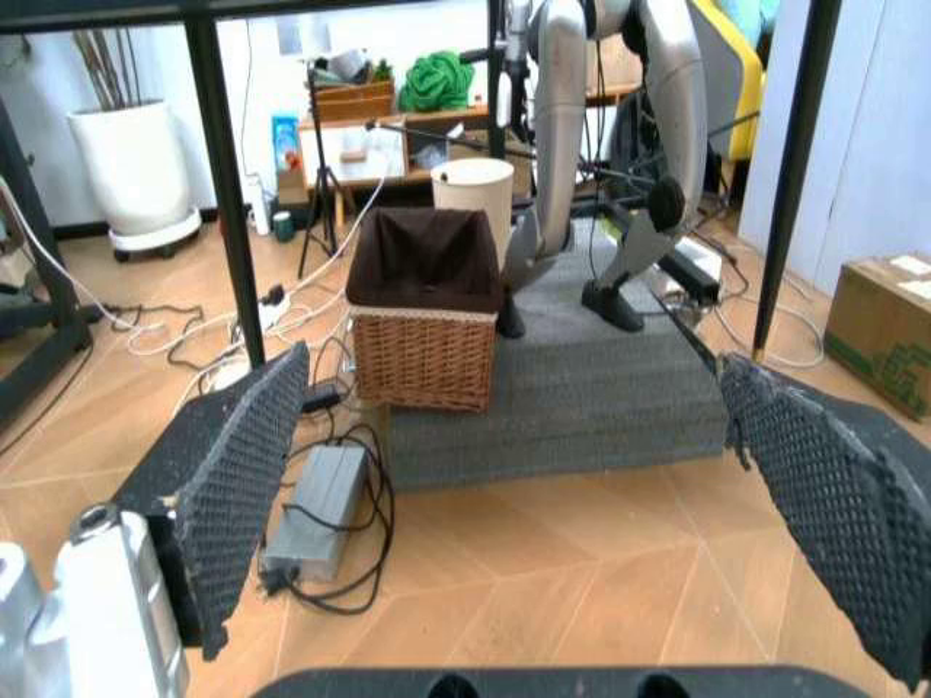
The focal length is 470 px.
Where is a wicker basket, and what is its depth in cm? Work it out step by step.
Position in the image: (422, 356)
Opposite edges: (355, 353), (491, 362)
Size in the image = sqrt((491 - 355)^2 + (362 - 353)^2) = 136 px
Real size: about 28.7 cm
Distance = focal length * real size / size in the image = 470 * 28.7 / 136 = 99.2 cm
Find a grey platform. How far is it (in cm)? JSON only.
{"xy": [589, 396], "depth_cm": 106.4}
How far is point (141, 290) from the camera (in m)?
1.92
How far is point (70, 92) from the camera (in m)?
2.26
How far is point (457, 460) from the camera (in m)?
1.02
